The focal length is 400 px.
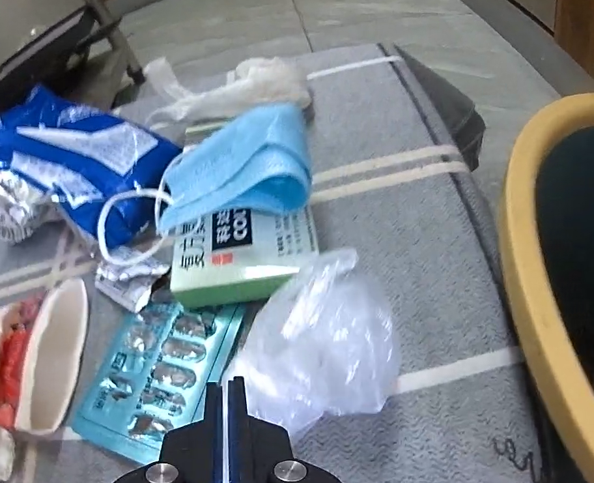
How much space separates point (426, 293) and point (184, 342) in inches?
4.49

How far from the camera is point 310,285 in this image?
0.137 meters

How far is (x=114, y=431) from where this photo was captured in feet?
0.497

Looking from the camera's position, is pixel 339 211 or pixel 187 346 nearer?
pixel 187 346

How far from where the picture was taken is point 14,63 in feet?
2.230

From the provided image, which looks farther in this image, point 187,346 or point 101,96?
point 101,96

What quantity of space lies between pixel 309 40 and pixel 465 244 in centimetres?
78.4

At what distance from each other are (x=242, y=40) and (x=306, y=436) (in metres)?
0.952

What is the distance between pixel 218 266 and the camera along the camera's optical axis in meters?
0.178

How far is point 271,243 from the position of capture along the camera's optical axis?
18.2cm

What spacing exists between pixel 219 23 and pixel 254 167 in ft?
3.433

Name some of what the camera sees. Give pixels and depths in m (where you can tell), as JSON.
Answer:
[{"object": "clear plastic bag", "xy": [316, 347]}, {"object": "blue snack bag", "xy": [70, 158], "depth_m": 0.238}, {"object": "green medicine box", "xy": [244, 255], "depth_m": 0.180}, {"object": "teal blister pack", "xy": [154, 373], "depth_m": 0.167}, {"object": "yellow-rimmed teal bin", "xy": [544, 281], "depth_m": 0.133}, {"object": "blue face mask", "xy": [244, 170], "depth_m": 0.169}]

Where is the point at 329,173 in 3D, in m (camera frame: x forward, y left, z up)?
(0.233, -0.019, 0.040)

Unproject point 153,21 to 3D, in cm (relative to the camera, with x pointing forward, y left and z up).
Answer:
(117.8, 45.3, 78.0)

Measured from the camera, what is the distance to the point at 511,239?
14.6 centimetres

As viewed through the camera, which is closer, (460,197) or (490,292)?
(490,292)

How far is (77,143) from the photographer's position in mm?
232

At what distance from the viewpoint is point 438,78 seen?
0.351 m
